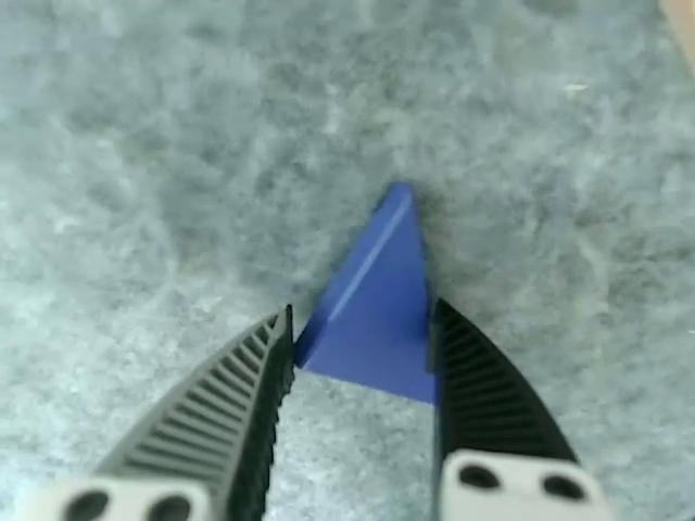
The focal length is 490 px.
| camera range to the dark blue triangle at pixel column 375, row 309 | 10.6 centimetres. |
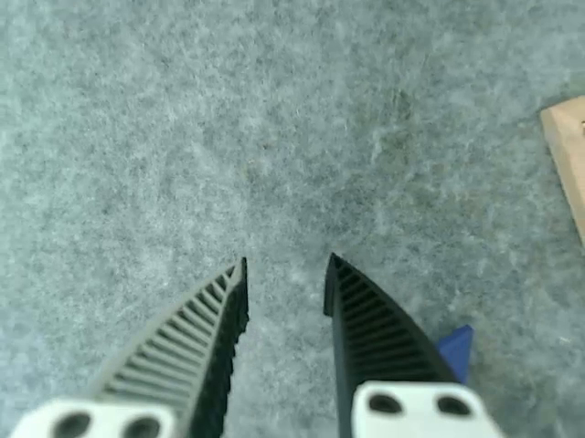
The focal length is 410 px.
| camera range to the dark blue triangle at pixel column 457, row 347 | 15.9 centimetres. |
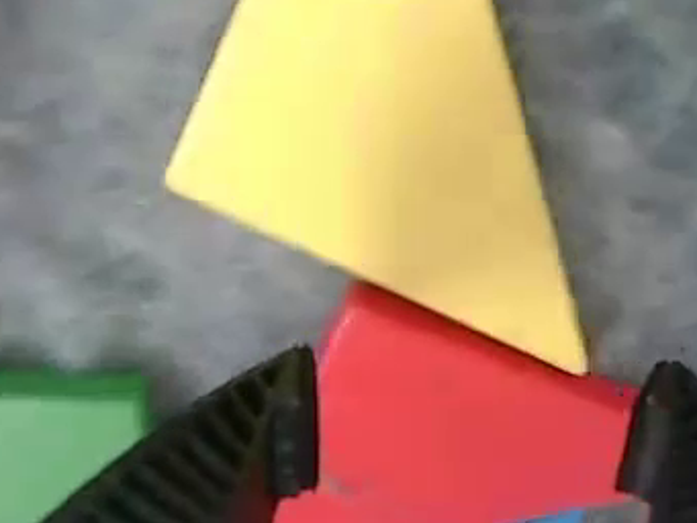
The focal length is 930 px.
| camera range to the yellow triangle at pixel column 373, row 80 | 12.6 centimetres. |
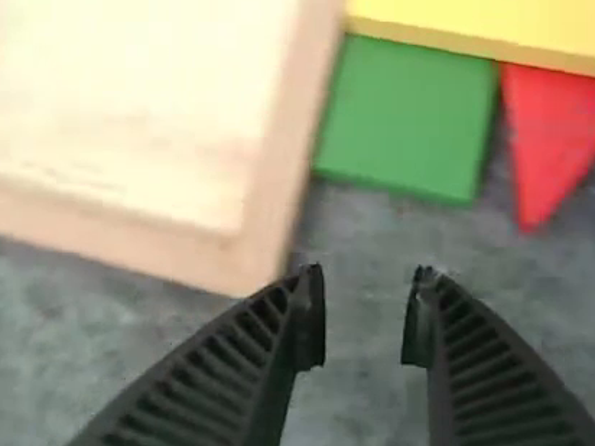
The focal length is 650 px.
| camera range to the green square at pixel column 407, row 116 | 14.5 centimetres. |
